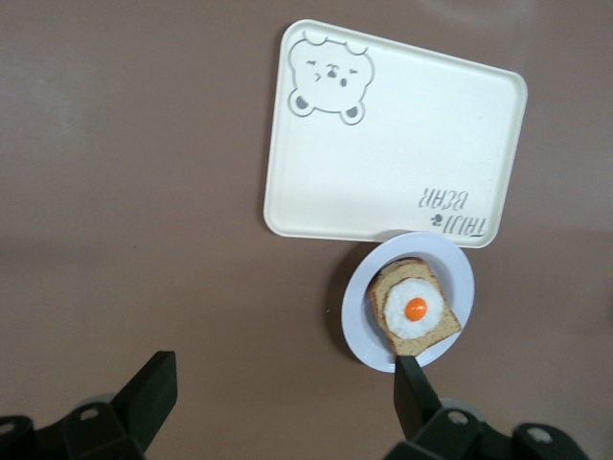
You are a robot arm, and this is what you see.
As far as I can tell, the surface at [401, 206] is 54 centimeters from the camera.
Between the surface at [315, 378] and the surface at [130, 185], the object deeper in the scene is the surface at [315, 378].
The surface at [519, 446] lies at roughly 9 centimeters from the camera.
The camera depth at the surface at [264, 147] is 47 centimeters.
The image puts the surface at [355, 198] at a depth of 52 centimeters.
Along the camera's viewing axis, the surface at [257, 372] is 53 centimeters out.
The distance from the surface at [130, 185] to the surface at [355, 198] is 29 centimeters.
